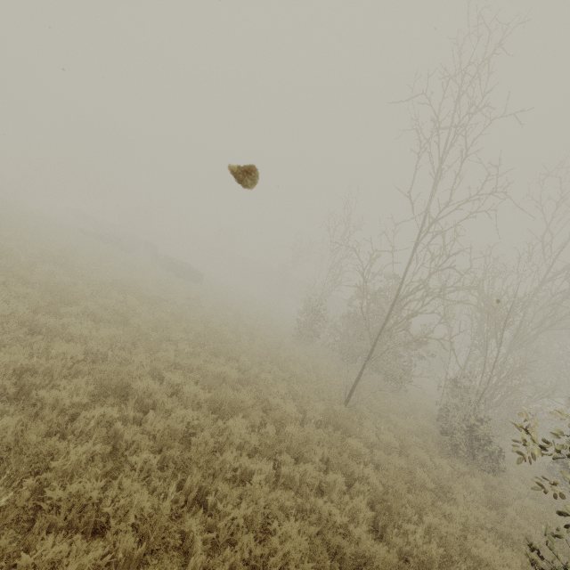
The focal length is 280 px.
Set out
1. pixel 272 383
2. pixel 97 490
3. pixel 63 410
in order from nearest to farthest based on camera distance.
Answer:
pixel 97 490, pixel 63 410, pixel 272 383

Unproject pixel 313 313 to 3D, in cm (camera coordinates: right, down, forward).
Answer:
(203, 210, 2064)

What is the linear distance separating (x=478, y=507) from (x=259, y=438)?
22.4 ft

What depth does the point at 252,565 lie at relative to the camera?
3924mm

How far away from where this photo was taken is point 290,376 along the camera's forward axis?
1255 cm

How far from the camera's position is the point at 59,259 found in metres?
13.2

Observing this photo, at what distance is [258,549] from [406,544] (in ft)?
10.5

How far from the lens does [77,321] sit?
8.02m

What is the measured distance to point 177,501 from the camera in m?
4.27

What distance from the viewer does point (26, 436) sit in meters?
3.69

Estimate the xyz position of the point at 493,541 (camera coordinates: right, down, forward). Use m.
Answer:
(4.85, 5.94, 6.61)

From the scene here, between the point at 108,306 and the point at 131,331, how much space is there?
2.51 metres

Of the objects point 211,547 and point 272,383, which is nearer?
point 211,547

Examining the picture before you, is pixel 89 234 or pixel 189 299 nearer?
pixel 189 299

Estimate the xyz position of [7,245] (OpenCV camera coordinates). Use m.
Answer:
(-12.24, -1.75, 12.57)

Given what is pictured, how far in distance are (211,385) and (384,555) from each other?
16.3 ft

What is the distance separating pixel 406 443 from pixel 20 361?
1103 centimetres

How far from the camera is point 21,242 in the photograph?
43.7 ft

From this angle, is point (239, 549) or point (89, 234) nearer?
point (239, 549)

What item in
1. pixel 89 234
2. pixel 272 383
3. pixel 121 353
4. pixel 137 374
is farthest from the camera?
pixel 89 234

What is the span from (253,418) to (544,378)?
93.0ft

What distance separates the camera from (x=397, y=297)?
10594 mm
